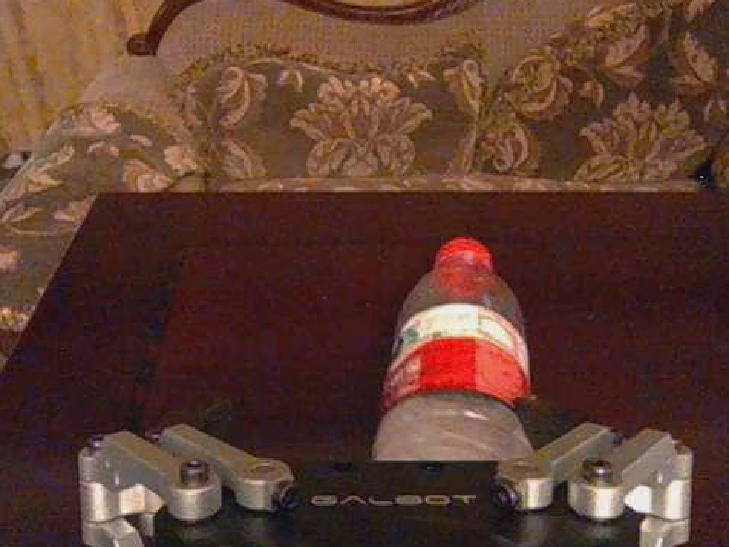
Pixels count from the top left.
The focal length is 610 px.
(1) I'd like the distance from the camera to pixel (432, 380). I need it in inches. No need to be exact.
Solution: 9 in.
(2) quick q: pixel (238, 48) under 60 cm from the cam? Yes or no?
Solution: No.
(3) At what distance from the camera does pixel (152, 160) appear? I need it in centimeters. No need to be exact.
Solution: 107 cm.
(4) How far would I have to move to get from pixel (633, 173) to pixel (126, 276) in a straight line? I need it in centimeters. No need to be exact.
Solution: 132 cm.
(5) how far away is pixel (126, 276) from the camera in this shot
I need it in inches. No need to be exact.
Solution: 15 in.
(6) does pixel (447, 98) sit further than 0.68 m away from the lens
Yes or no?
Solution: Yes.
